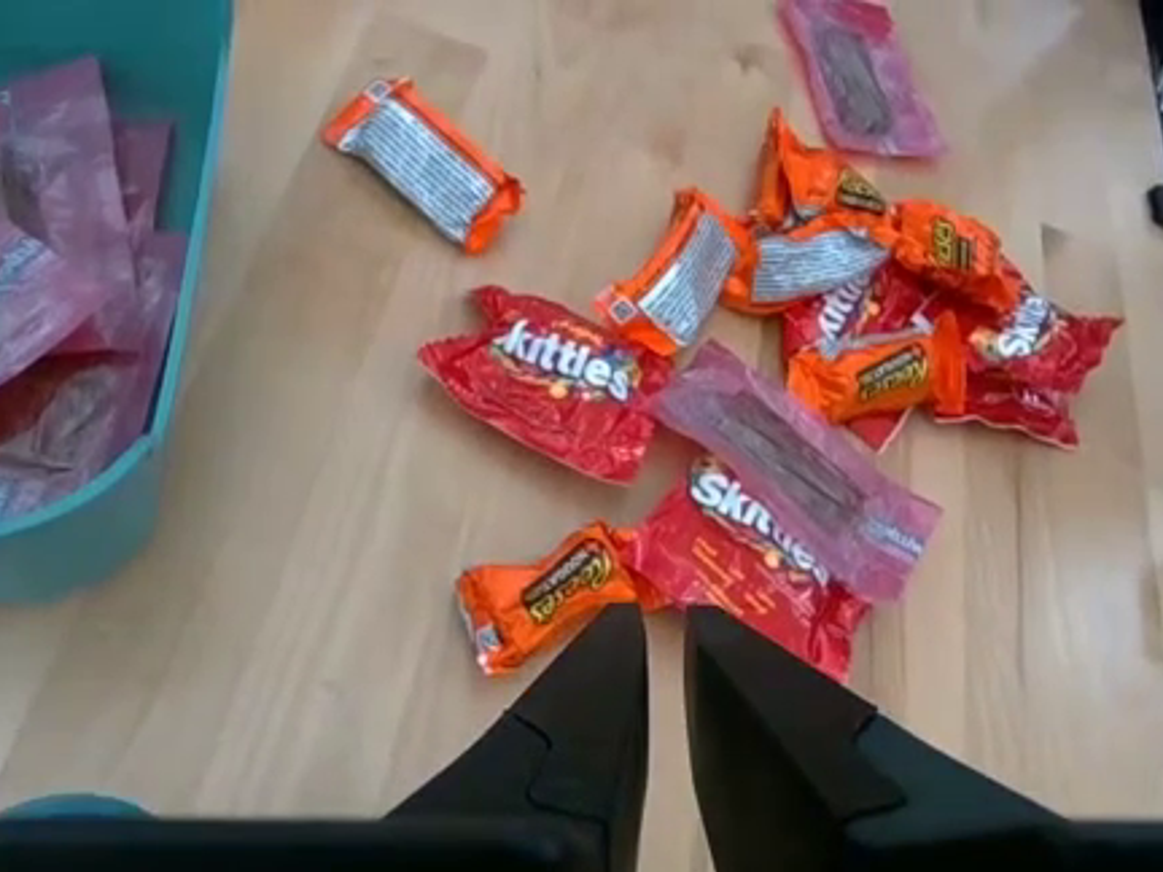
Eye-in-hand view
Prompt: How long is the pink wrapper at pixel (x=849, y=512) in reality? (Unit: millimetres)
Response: 109mm.

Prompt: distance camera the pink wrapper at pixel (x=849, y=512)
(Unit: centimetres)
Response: 31.7cm.

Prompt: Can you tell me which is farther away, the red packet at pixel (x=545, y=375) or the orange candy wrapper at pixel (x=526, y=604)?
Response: The red packet.

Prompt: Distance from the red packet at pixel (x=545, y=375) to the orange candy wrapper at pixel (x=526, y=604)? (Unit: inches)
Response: 3.4in.

